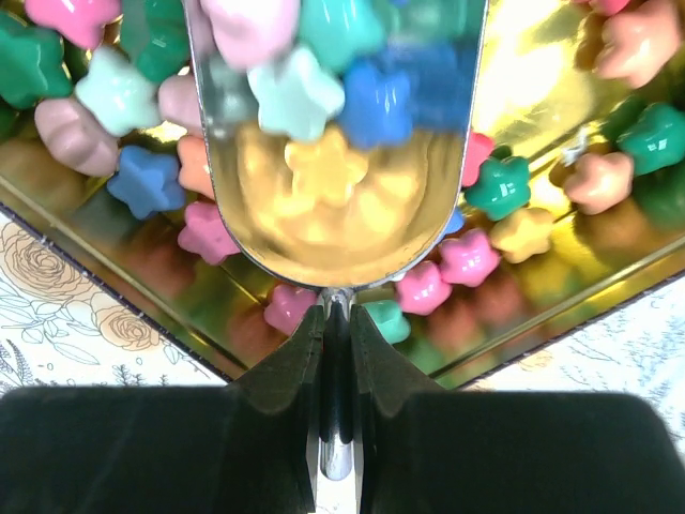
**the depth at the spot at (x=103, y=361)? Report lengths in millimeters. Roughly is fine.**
193

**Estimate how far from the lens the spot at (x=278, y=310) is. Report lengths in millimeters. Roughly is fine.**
165

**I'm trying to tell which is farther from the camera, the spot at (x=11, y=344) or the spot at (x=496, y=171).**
spot at (x=11, y=344)

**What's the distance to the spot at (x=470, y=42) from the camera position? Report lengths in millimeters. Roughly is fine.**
86

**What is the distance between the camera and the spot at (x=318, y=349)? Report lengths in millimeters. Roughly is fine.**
101

